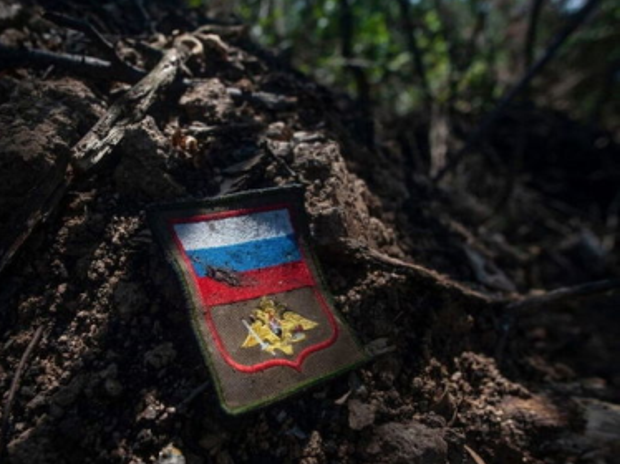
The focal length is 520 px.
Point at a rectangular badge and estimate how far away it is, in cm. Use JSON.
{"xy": [256, 295], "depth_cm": 22.5}
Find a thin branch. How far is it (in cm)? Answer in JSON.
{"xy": [85, 158], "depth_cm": 24.3}
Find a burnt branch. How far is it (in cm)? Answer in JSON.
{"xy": [37, 57], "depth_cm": 27.9}
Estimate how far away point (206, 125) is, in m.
0.291
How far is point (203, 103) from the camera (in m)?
0.295
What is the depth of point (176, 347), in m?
0.218
